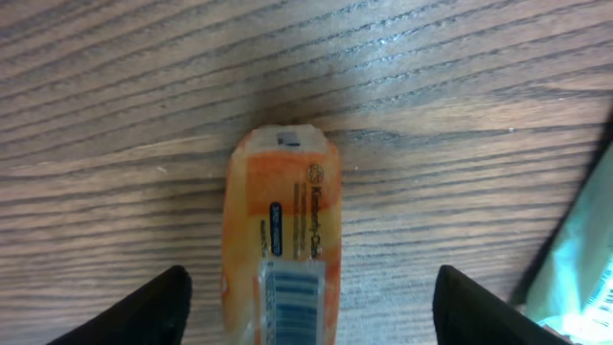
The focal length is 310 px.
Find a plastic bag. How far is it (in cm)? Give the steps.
Location: (282, 205)
Edges: (223, 235), (340, 235)
Span in the image = 340 - 223 = 117 px
Physical span ~ 2.8 cm
Depth = focal length * physical span / span in the image = 310 * 2.8 / 117 = 7.4 cm
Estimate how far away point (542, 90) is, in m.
0.111
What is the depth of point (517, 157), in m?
0.116
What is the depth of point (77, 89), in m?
0.115
